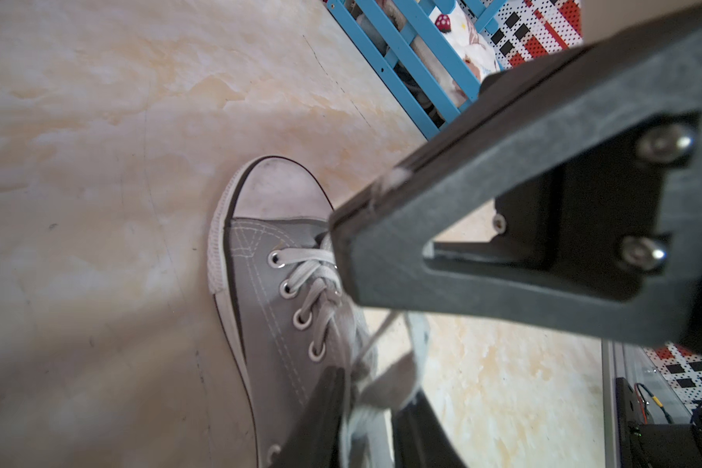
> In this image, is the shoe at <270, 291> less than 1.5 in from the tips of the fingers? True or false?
false
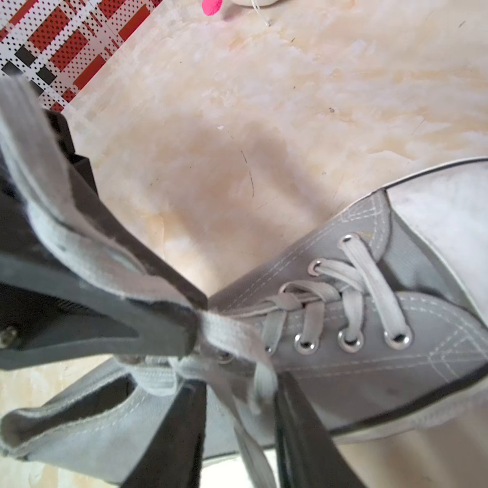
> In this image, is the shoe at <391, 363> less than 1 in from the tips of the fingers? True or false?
false
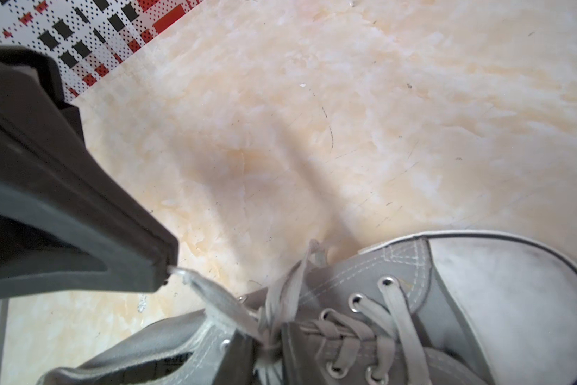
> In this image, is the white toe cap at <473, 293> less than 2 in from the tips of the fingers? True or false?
false
